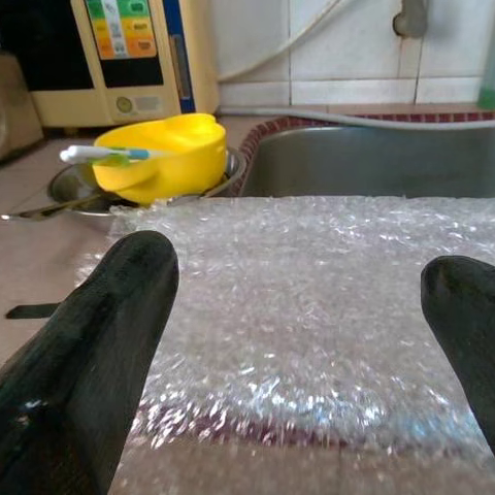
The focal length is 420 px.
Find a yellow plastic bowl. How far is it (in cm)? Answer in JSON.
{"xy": [163, 175], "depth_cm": 31.4}
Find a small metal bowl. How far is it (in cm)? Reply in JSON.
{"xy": [73, 183], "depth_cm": 35.8}
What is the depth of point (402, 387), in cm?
17.0
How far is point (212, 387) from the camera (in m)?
0.18
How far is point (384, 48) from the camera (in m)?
0.61
